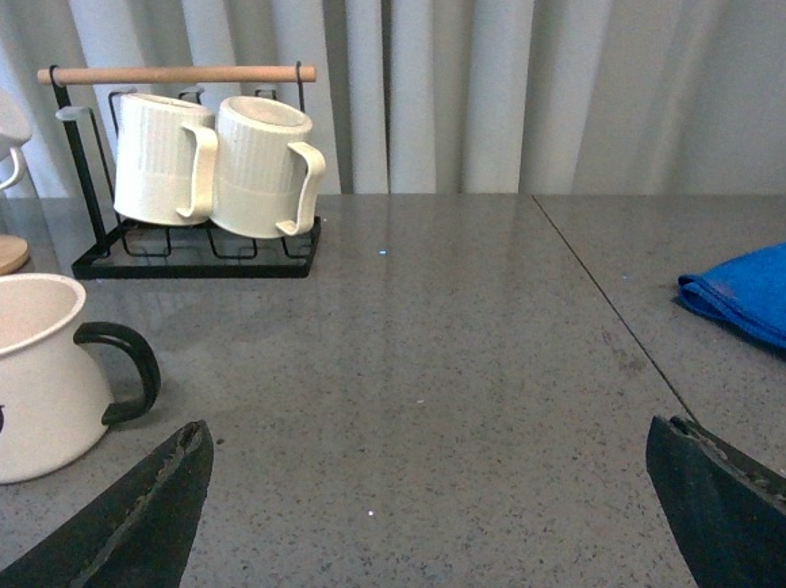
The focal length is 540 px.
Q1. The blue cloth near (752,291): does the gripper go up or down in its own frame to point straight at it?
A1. down

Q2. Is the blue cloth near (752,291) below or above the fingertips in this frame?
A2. above

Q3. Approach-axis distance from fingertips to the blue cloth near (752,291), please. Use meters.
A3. around 0.303 m

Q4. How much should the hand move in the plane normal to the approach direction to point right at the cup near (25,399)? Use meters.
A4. 0.181 m left, 0.102 m down

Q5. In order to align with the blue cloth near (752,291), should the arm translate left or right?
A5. right

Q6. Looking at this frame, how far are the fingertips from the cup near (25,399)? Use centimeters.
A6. around 24.7 cm

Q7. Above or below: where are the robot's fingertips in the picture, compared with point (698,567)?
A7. above

